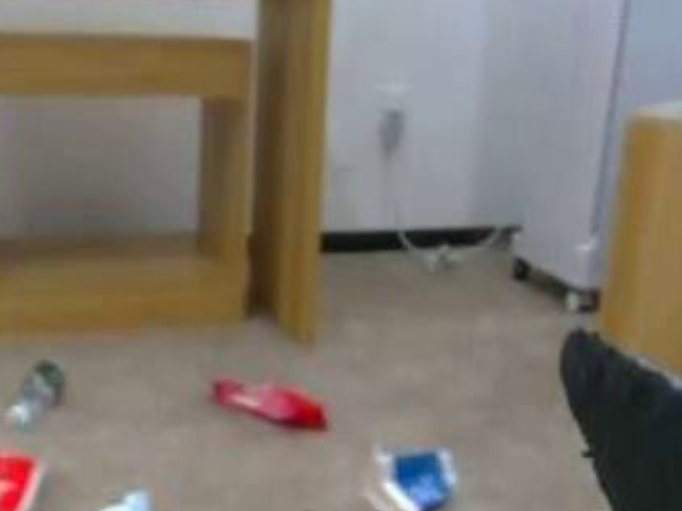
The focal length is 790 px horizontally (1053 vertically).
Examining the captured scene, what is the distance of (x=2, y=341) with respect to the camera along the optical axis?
157.3 cm

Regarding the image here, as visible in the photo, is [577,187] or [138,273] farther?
[577,187]

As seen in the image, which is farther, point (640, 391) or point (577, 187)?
point (577, 187)

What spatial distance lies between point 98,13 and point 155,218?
1.439 ft

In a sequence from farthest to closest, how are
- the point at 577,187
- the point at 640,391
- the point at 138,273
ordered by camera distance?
the point at 577,187 → the point at 138,273 → the point at 640,391

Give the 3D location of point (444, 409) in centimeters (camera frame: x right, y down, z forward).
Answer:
(18.7, 22.1, 151.7)

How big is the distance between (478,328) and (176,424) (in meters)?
0.87

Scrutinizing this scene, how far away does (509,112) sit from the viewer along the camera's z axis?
2.61m

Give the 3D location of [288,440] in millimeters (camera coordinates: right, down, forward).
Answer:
(-92, 239, 1334)

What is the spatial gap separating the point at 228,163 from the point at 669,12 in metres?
1.06

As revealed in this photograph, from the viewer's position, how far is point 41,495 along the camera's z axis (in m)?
1.08

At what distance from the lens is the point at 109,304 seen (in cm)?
168.2

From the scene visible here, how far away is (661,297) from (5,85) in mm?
1389

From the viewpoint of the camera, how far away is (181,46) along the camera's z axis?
168.1 cm

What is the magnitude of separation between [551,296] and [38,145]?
1412 mm

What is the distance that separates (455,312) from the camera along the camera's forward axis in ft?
6.67

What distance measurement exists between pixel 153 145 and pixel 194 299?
51.3 cm

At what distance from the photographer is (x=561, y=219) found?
2.18 metres

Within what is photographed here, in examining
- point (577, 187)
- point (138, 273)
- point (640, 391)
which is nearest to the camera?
point (640, 391)

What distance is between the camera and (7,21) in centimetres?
195.5

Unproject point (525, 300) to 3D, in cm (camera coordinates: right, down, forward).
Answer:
(47.2, 9.8, 219.8)

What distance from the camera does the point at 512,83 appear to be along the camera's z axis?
2.60 metres
